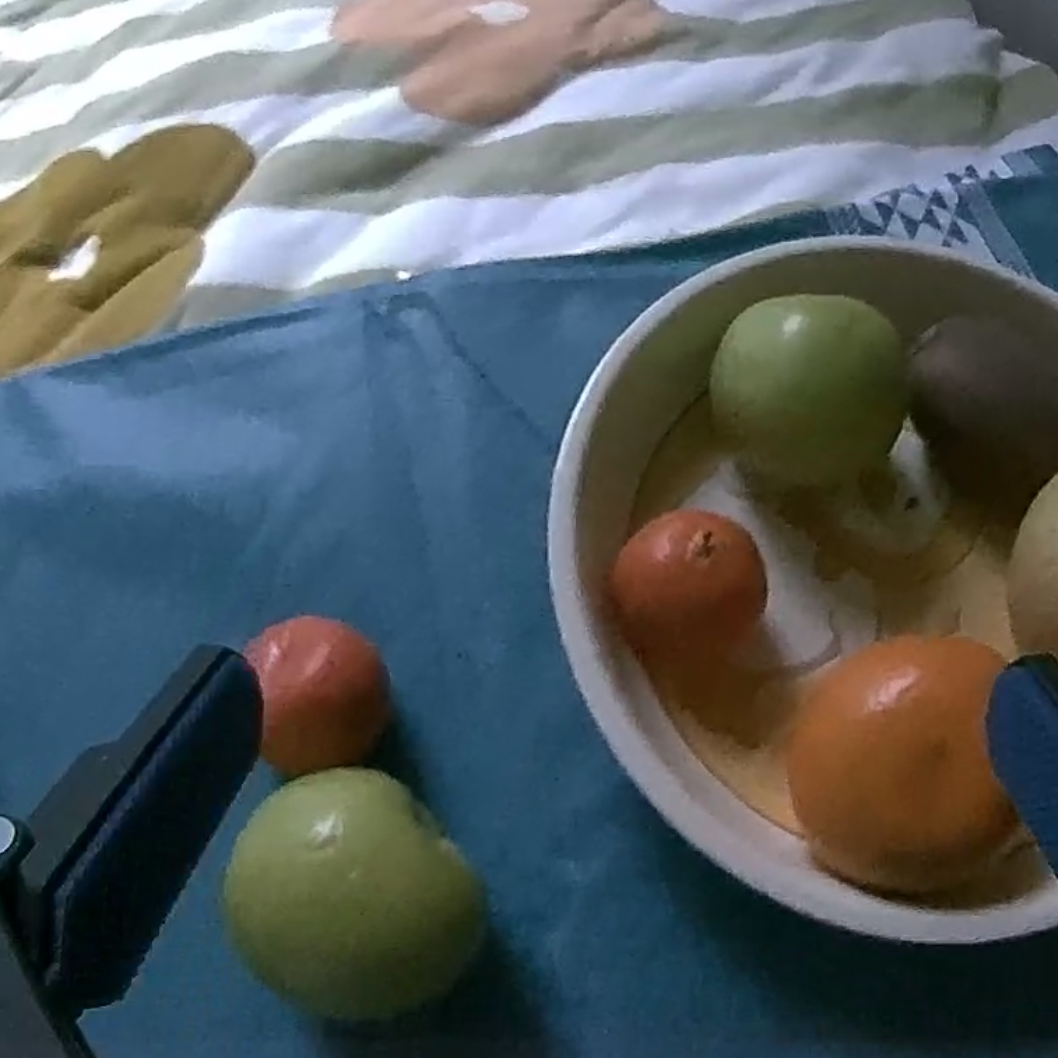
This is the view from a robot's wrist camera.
Input: Is the width of the small red tomato at (692, 572) above 3 in?
Output: no
Input: Need the closer of the green apple at (351, 907) and the flowered quilt at (218, 92) to the camera.
Output: green apple
Input: From the flowered quilt at (218, 92), how far is the green apple at (351, 907)? Report lengths in inches. No need to be exact. Digits only.
Output: 26
Input: When you look at this picture and think about how far things are from the camera, which would you say is nearer, the small red tomato at (692, 572) or the white bowl at (653, 371)?
Output: small red tomato
